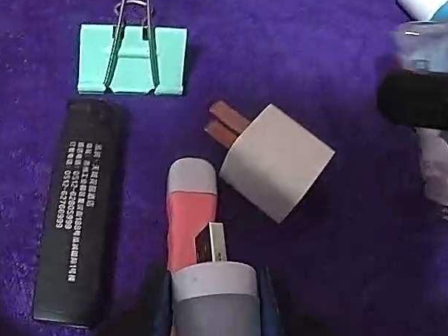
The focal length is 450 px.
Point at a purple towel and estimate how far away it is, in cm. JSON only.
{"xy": [294, 7], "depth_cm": 22.3}
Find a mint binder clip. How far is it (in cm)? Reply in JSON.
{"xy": [131, 59], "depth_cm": 17.0}
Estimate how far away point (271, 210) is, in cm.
15.4
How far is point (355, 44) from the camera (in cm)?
22.0
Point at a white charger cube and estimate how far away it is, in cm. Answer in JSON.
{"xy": [276, 161], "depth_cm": 14.4}
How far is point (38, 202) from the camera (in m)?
0.148
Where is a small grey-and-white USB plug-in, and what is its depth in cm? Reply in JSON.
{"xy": [216, 309], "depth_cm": 10.7}
